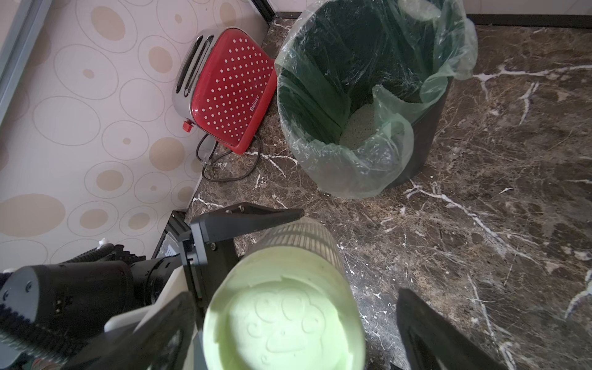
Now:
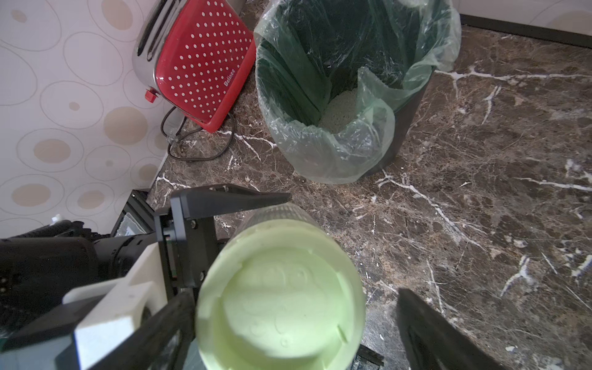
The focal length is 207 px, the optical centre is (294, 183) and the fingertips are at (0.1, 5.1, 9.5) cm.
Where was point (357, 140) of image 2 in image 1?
[376, 154]
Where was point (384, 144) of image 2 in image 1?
[404, 157]
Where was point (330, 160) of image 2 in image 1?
[351, 176]
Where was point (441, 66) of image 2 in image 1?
[458, 76]
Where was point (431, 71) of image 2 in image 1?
[447, 81]
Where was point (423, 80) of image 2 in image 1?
[440, 90]
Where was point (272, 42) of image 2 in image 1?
[291, 70]
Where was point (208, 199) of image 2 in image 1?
[225, 222]
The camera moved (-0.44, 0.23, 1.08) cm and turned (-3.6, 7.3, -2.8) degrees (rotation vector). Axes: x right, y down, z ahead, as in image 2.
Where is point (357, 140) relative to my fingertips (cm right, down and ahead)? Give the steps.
Same point in image 1: (376, 154)
Lens distortion: small
Corrected for the turn = (376, 154) rotated by (3.6, -7.3, 2.8) degrees = (349, 145)
Parallax in x = 349 - 357 = -8 px, too small to triangulate
Depth by eye ~ 18.6 cm
Right of the camera ~ 5.6 cm
Down from the camera ~ -3.7 cm
From the fingertips = (right, down, depth) - fingertips = (5.6, -3.7, 18.6) - (0.1, 5.1, 9.5) = (5.5, -8.8, 9.1) cm
Would closing now pinch that exact spot? no
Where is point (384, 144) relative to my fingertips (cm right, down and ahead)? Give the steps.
Same point in image 1: (404, 157)
Lens distortion: small
Corrected for the turn = (404, 157) rotated by (3.6, -7.3, 2.8) degrees = (374, 150)
Parallax in x = 374 - 384 = -10 px
Pixels from centre = 374 - 294 = 80 px
Depth = (focal length * move right - pixels from centre * move ahead) / parallax = (207 * (-0.44) - 80 * 1.08) / (-10) = (-91.08 - 86.4) / (-10) = -177.48 / (-10) = 17.7 cm
Right of the camera ~ 7.7 cm
Down from the camera ~ -3.2 cm
From the fingertips = (right, down, depth) - fingertips = (7.7, -3.2, 17.7) - (0.1, 5.1, 9.5) = (7.6, -8.3, 8.2) cm
Would closing now pinch that exact spot? no
